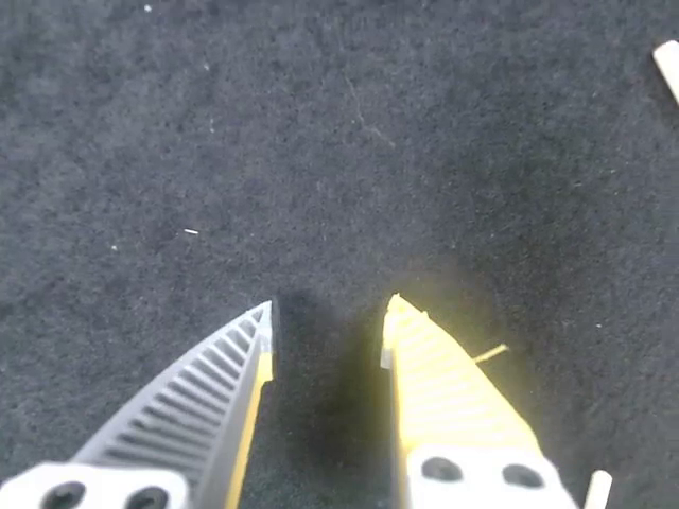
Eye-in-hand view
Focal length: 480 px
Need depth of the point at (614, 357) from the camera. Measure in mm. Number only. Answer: 147
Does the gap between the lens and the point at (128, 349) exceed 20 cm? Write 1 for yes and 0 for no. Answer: 0
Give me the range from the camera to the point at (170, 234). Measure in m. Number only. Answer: 0.121
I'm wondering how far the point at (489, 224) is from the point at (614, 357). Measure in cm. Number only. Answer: 6.1
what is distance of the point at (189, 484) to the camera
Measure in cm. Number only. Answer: 7.4
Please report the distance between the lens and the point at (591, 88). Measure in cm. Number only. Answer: 12.5
